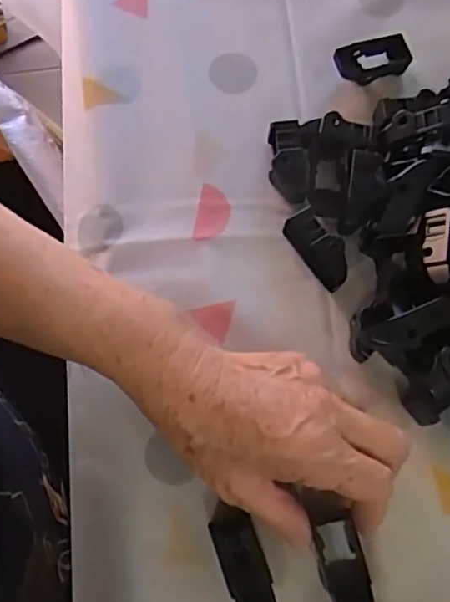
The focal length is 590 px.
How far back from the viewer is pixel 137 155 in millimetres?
383

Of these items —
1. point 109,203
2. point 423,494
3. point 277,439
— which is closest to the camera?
point 277,439

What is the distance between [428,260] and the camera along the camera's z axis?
1.073ft

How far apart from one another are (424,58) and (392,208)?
136 millimetres

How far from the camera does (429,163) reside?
34.2 cm

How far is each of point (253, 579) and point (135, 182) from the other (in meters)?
0.24

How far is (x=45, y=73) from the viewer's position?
1056 millimetres

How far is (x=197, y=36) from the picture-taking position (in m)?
0.40

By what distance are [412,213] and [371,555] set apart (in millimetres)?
187

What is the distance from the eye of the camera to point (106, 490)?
33.9 cm

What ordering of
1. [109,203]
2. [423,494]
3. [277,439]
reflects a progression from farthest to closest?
[109,203], [423,494], [277,439]

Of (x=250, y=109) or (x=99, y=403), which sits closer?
(x=99, y=403)

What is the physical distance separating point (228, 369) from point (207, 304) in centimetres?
6.5

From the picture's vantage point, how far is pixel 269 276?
1.187ft

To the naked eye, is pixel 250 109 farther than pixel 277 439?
Yes

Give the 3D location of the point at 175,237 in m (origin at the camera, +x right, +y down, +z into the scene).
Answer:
(-0.030, -0.039, 0.365)

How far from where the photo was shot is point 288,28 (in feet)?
1.33

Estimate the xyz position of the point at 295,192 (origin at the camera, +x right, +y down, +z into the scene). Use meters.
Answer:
(0.044, -0.067, 0.369)

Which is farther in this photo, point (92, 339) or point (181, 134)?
point (181, 134)

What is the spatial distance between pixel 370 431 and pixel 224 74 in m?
0.25

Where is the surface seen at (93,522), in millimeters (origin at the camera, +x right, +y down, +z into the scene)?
(-74, 124, 338)

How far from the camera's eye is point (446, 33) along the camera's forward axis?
411 mm

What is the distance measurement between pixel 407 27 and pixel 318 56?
6.9 cm
